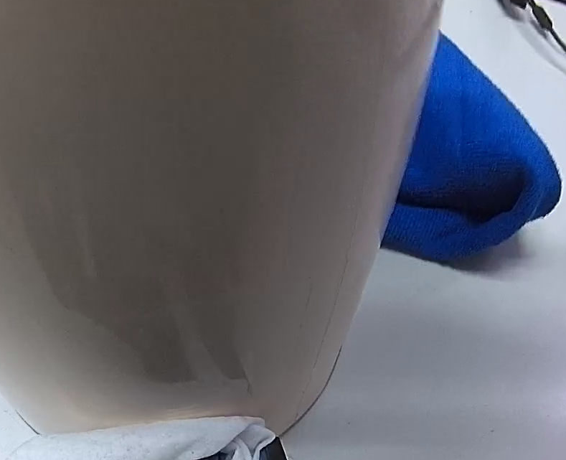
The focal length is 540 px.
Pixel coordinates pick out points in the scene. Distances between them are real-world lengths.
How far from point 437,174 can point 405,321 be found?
7.9 cm

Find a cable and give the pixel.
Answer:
(562, 41)

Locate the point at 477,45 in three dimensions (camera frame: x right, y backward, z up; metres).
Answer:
(0.171, -0.437, 0.167)

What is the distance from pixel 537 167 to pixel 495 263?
62 mm

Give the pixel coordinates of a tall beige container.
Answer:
(109,133)

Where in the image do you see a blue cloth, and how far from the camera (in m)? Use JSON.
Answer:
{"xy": [468, 191], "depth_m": 0.262}

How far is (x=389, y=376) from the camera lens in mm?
227

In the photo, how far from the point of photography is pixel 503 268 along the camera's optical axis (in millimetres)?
274

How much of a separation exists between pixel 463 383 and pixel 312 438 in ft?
0.248

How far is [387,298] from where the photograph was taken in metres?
0.256

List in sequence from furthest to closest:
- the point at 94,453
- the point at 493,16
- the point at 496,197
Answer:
the point at 493,16 > the point at 496,197 > the point at 94,453

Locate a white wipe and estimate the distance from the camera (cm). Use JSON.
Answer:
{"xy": [109, 456], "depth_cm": 13.1}

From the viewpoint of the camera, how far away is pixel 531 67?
0.428 metres

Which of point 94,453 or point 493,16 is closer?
point 94,453

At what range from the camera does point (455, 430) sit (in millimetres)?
212

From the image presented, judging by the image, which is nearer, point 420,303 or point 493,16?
point 420,303

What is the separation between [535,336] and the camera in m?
0.248

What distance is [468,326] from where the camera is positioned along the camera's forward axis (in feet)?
0.813

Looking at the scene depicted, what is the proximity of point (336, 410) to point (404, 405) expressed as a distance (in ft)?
0.099

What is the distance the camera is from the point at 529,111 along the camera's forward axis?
15.00 inches

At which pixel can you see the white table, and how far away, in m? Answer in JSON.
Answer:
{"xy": [548, 348], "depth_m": 0.244}

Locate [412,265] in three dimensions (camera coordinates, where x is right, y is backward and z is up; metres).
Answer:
(0.067, -0.271, -0.017)
